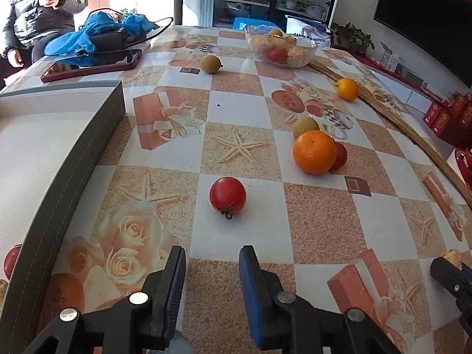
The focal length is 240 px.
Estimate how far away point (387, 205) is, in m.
0.17
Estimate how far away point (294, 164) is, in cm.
18.8
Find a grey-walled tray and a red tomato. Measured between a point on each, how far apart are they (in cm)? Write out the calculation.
Grey-walled tray: at (78, 166), depth ≈ 14.3 cm
Red tomato: at (228, 195), depth ≈ 13.9 cm
Offset across the image ≈ 10.2 cm
Depth offset = 14.3 - 13.9 = 0.4 cm
Straight-line distance = √(offset across the image² + depth offset²) = √(10.2² + 0.4²) = 10.2 cm
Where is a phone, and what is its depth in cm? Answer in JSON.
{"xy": [90, 66], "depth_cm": 28.5}
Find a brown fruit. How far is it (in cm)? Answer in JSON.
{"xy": [210, 63], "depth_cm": 27.0}
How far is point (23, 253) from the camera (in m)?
0.09
